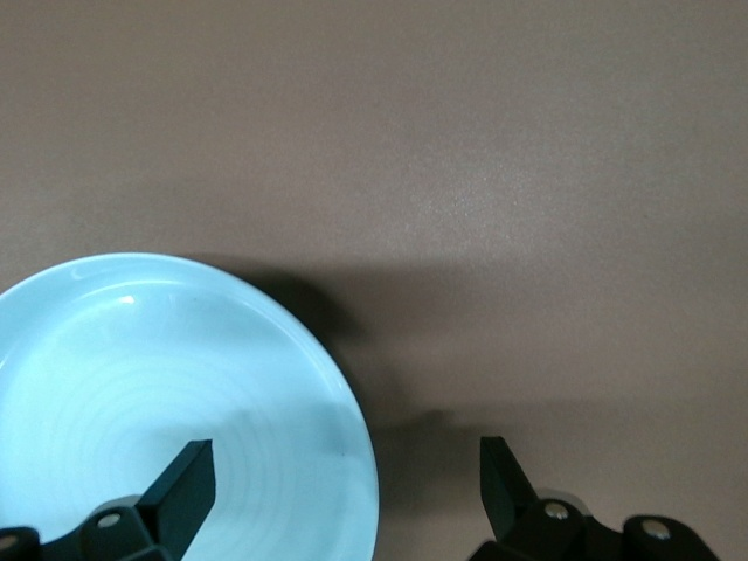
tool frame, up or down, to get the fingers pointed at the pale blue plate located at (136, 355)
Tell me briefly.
It's up in the gripper's frame.
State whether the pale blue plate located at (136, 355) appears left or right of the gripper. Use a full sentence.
The side of the gripper that the pale blue plate located at (136, 355) is on is the left.
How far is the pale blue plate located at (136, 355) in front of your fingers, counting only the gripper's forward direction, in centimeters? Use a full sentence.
Counting only the direction the gripper points, the pale blue plate located at (136, 355) is ahead of the jaw tips by 2.7 cm.
